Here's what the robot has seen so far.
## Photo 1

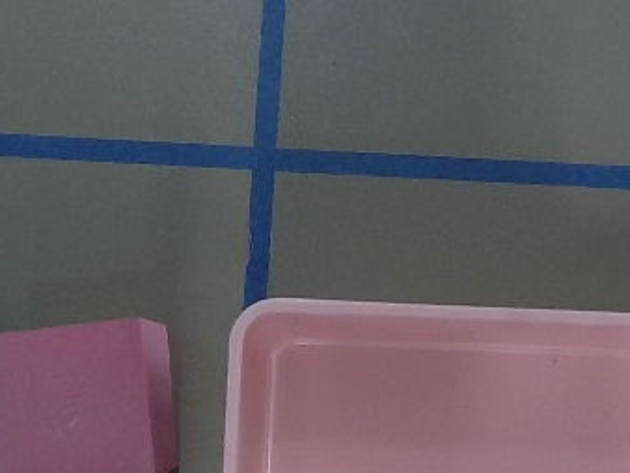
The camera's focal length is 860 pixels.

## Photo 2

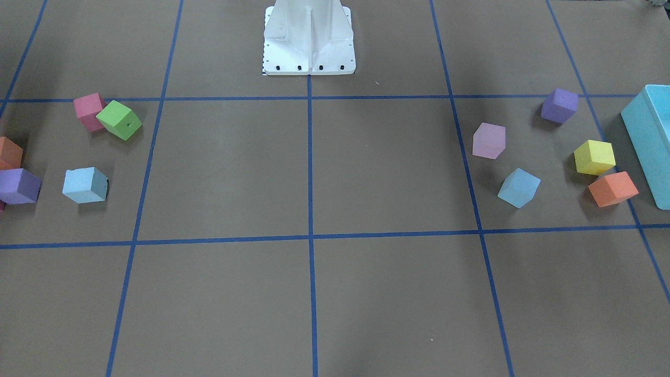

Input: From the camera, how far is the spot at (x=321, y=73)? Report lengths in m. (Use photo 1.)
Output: Roughly 0.385 m from the viewpoint.
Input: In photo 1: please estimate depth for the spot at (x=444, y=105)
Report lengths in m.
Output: The camera is 0.384 m from the spot at (x=444, y=105).
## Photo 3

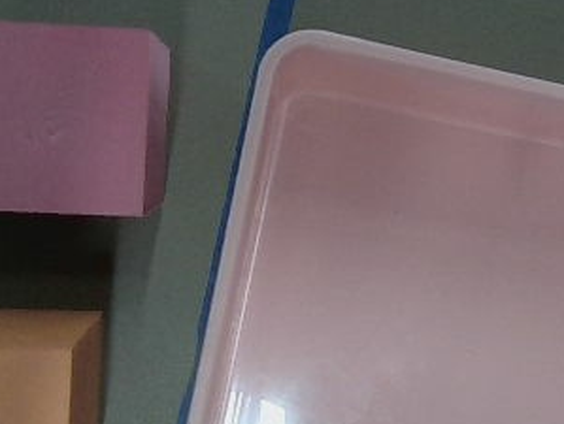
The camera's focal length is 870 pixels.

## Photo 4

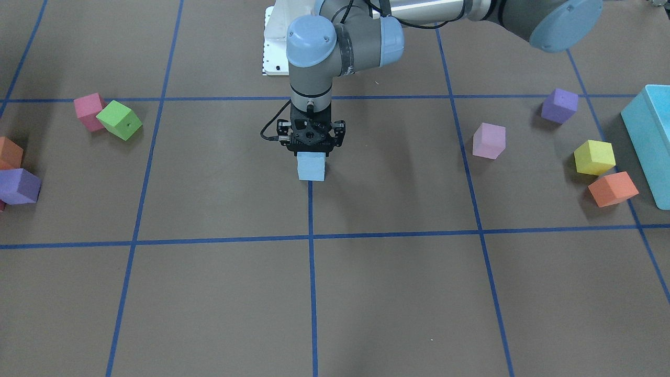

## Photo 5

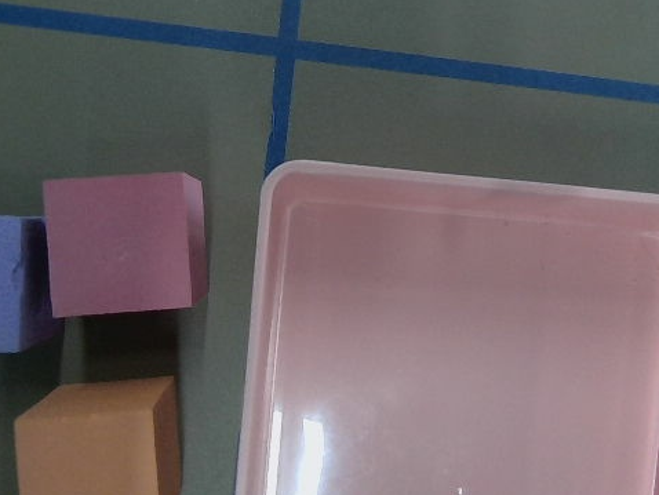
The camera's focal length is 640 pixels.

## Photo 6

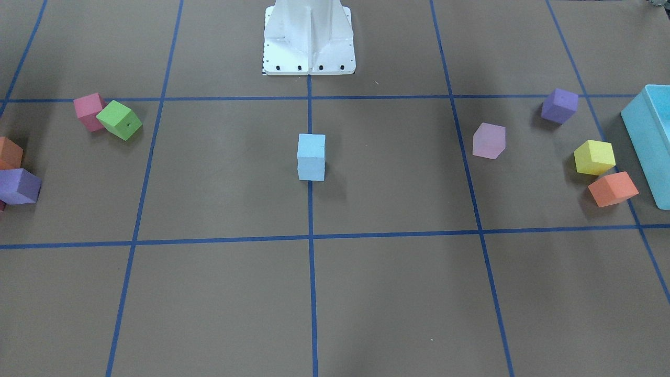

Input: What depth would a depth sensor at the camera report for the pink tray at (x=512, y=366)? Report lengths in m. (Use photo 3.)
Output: About 0.351 m.
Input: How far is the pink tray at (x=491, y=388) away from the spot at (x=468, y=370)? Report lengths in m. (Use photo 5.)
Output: Roughly 0.017 m in a straight line.
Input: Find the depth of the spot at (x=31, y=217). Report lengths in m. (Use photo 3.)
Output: The depth is 0.342 m.
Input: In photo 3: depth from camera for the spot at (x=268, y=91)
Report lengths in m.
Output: 0.241 m.
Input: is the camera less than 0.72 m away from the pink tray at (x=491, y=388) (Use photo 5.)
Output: Yep.
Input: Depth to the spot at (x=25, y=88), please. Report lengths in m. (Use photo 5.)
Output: About 0.329 m from the camera.
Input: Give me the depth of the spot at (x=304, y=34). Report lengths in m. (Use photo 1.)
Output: Maybe 0.387 m.
